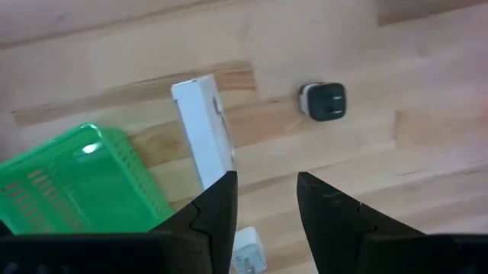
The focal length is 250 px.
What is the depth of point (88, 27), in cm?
21.9
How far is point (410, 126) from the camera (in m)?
0.276
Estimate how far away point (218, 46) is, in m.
0.234
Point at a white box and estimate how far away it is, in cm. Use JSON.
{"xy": [203, 143], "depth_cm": 14.1}
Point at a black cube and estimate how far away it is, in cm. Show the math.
Pixel: (322, 102)
Endpoints: (300, 103), (346, 101)
Size in the image = sqrt((346 - 300)**2 + (103 - 101)**2) = 46 px
Physical size ~ 4.2 cm
Depth = focal length * physical size / size in the image = 250 * 4.2 / 46 = 22.8 cm
